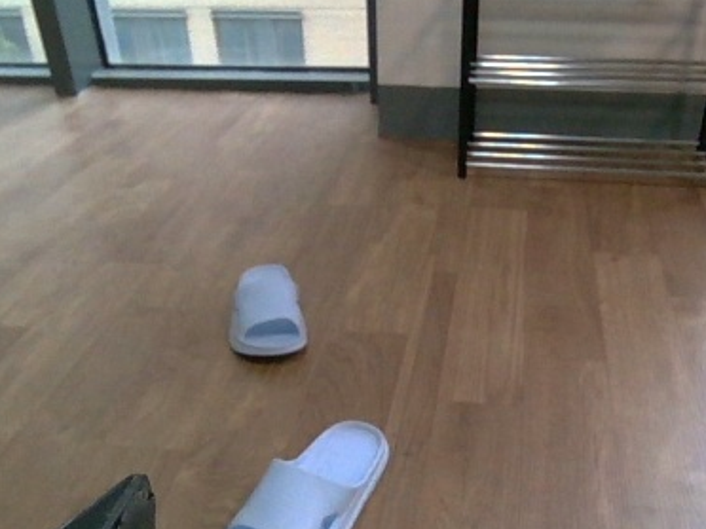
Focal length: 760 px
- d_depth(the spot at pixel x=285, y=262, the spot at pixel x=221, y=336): 7.6 inches.
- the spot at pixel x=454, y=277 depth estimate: 46.7 inches.
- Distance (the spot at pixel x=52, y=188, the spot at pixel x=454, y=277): 33.1 inches.
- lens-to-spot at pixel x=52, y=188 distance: 60.5 inches.
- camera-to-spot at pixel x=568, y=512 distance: 28.9 inches.
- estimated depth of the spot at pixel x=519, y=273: 47.0 inches.
